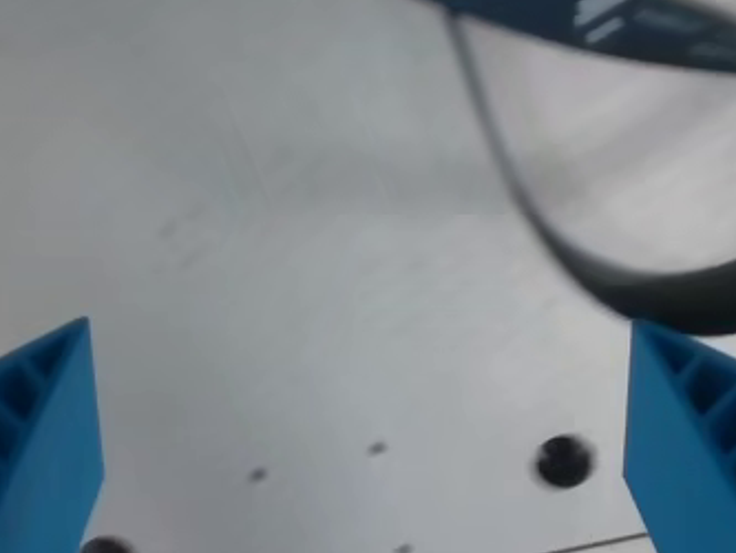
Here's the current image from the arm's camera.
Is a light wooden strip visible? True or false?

false

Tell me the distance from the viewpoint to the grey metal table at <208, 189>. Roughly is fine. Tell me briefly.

14 inches.

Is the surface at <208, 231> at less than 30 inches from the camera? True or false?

true

